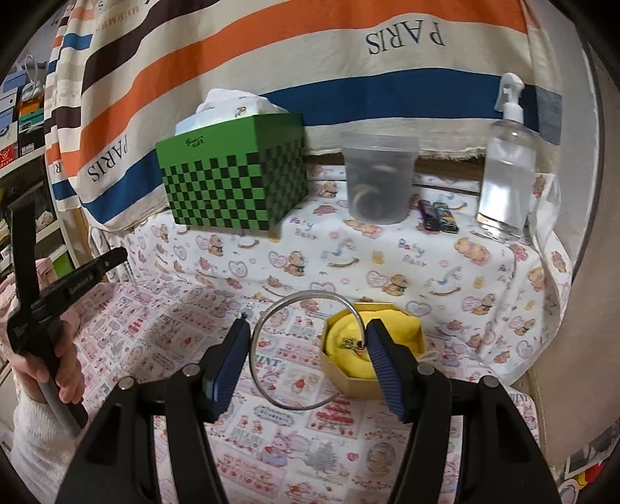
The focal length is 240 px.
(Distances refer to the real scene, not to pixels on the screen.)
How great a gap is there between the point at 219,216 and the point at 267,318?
0.650 feet

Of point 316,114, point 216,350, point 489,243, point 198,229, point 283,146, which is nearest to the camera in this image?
point 216,350

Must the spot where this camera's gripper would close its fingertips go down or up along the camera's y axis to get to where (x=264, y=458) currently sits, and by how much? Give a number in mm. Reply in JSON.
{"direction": "down", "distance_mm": 152}

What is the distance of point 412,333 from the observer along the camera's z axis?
25.4cm

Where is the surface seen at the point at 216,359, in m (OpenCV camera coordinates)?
(-0.033, 0.036, 0.076)

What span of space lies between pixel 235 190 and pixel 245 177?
0.072 ft

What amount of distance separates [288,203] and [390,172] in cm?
13.7

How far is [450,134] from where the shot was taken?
0.219 meters

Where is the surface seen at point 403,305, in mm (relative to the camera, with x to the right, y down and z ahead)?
(124, 58, 291)

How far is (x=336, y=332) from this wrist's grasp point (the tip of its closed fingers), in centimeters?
15.8

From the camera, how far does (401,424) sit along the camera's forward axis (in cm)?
18.5

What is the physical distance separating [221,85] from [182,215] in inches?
8.63

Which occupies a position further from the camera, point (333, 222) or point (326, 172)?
point (326, 172)

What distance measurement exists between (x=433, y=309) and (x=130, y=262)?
680 millimetres

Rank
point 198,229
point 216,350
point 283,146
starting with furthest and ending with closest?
1. point 198,229
2. point 283,146
3. point 216,350

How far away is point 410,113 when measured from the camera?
233 millimetres

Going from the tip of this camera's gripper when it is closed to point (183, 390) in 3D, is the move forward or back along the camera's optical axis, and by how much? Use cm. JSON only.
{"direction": "back", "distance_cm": 7.1}

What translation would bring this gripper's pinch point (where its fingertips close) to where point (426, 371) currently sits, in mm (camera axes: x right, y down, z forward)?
(39, 1, -61)

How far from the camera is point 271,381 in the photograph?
0.248 metres

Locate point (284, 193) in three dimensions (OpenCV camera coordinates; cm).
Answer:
(-3.0, -8.6, 28.8)

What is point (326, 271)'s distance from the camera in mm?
300

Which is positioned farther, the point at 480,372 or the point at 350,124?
the point at 350,124

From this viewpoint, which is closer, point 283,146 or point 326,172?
point 283,146

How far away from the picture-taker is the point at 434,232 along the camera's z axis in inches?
9.45

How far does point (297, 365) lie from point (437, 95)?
0.366 metres

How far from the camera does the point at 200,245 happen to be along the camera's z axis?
1.153ft

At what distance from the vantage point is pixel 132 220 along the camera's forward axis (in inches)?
14.97
